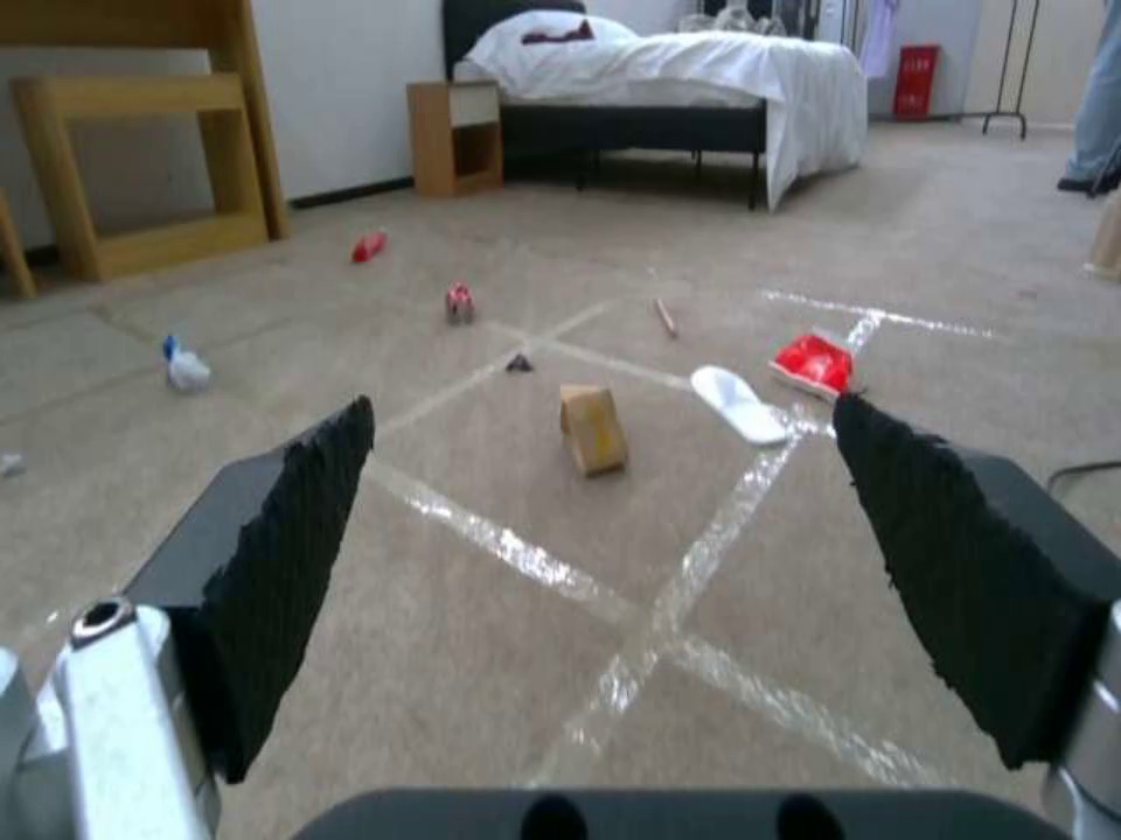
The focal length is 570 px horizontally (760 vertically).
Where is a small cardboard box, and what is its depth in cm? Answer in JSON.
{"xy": [589, 418], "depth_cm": 91.2}
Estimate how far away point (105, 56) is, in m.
2.168
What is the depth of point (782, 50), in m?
2.444
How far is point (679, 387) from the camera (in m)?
1.157
